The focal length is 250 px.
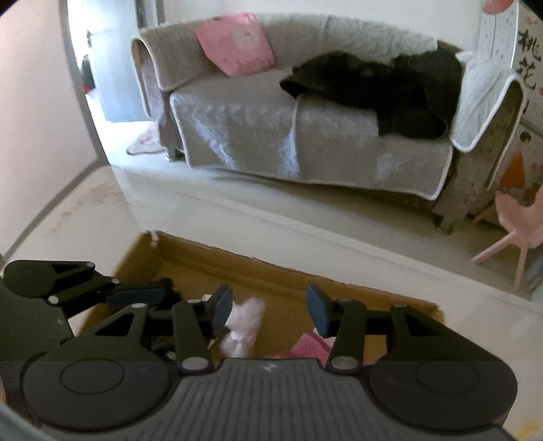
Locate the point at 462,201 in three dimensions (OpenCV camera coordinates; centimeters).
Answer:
(75.1, -11.4, 77.3)

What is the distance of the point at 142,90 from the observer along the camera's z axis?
1.025 m

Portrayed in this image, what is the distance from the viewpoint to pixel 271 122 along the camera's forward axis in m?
0.872

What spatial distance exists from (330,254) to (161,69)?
3.562ft

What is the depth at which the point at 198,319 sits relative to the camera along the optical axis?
0.087 meters

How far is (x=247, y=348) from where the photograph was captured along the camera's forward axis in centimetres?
21.2

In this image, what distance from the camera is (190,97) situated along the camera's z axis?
37.36 inches

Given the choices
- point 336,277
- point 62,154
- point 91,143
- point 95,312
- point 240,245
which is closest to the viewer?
point 95,312

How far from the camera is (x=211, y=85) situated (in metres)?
0.983

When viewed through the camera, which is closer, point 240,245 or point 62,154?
point 240,245

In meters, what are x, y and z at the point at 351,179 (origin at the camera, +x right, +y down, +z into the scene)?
(0.303, -0.190, 0.901)

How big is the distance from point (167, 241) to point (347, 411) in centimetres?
25.4

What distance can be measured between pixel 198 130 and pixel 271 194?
0.439 metres

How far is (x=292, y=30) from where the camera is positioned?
1018 millimetres

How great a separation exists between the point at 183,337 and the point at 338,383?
0.152 ft

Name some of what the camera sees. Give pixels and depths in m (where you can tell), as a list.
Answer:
- doorway (112, 68): 1.489 m
- dark garment (384, 92): 0.705 m
- sofa (305, 136): 0.844 m
- pink cushion (234, 42): 1.002 m
- glossy white table (85, 217): 0.348 m
- crinkly bag (243, 326)

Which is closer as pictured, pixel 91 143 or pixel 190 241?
pixel 190 241

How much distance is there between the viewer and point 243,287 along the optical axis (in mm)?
260
